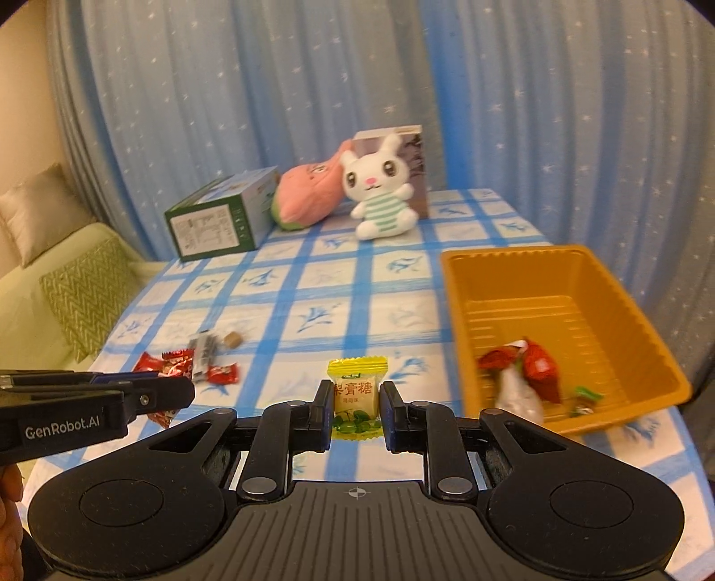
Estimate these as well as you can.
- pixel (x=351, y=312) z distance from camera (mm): 455
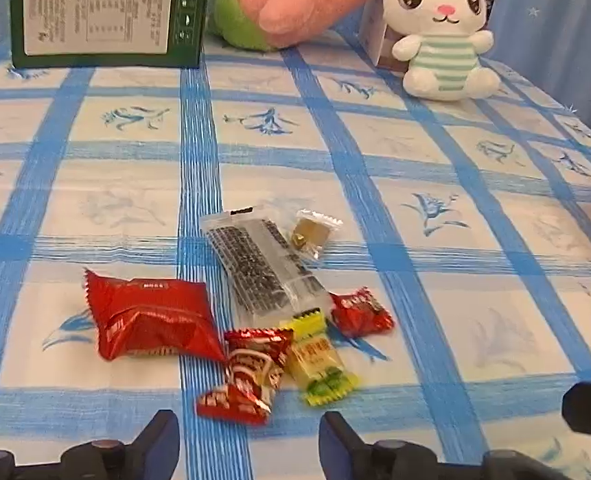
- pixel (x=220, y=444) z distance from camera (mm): 209
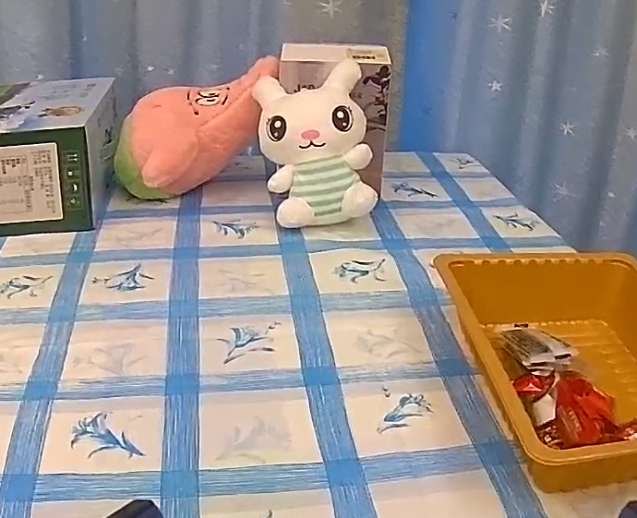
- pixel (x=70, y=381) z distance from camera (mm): 555
